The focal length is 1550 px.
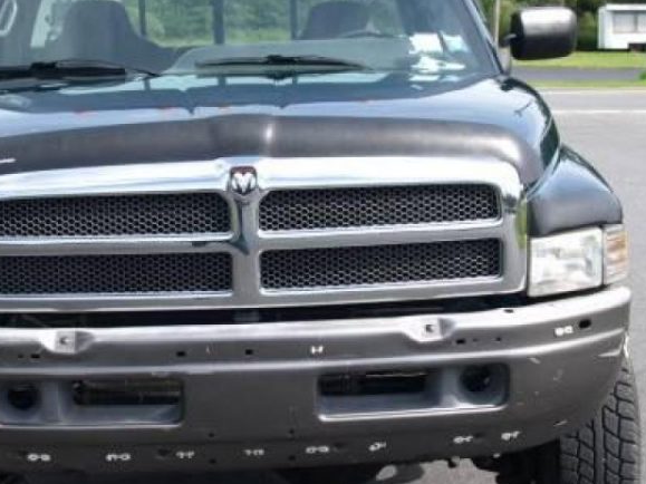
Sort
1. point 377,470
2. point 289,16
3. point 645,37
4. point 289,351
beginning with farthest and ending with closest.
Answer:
point 645,37, point 289,16, point 377,470, point 289,351

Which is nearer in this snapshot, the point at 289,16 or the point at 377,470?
the point at 377,470

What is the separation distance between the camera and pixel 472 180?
3.75m

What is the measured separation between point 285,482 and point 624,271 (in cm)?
179

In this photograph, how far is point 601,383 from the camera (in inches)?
156

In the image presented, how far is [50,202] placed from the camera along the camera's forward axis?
3.70 metres

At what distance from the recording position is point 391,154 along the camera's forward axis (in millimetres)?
3768

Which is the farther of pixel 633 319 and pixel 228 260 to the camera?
pixel 633 319

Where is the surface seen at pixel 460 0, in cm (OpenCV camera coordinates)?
(48, -84, 543)

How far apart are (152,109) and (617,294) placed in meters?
1.29

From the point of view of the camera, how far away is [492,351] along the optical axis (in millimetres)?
3717

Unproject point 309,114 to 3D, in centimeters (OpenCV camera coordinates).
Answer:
(-3, -32, 394)

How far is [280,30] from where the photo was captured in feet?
17.2

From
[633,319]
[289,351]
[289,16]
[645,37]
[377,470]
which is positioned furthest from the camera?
[645,37]

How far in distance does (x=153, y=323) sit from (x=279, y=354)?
1.12 feet

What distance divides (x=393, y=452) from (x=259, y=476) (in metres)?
1.77

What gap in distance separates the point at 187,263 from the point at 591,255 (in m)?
1.03

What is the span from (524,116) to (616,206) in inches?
14.7

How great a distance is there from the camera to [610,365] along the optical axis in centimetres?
395

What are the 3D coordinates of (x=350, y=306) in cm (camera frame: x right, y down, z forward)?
(7, 16, 379)

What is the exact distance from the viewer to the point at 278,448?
3.71m

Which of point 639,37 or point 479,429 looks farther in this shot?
point 639,37

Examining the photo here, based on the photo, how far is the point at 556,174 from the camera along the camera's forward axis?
4034 mm
